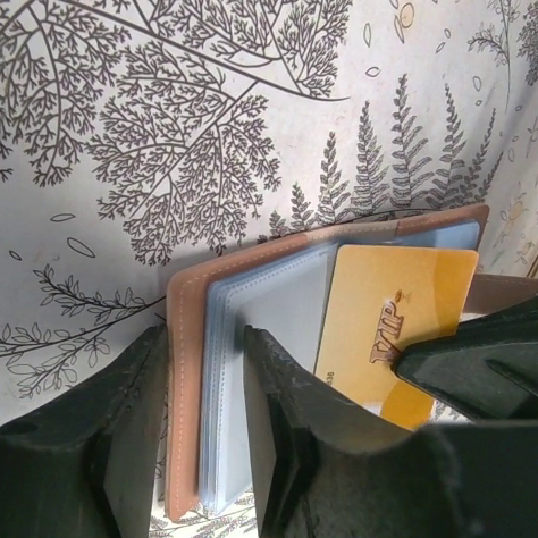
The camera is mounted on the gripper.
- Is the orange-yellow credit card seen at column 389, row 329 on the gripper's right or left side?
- right
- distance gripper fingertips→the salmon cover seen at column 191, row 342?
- 0.6 cm
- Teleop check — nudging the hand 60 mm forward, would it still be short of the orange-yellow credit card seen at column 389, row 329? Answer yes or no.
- no
